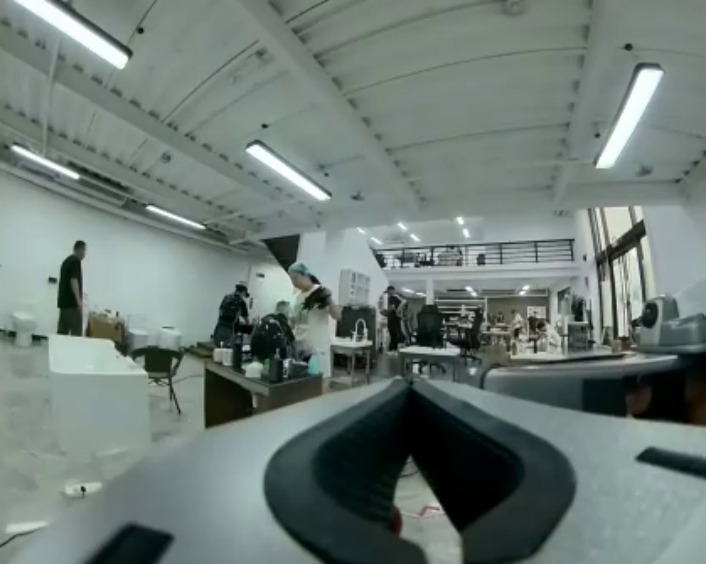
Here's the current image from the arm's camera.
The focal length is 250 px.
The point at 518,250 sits 451 cm from the camera.
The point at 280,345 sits 177 cm from the camera.
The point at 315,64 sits 144 cm from the camera.
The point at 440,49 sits 120 cm from the camera.
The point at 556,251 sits 428 cm from the camera.
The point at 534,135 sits 175 cm from the camera.
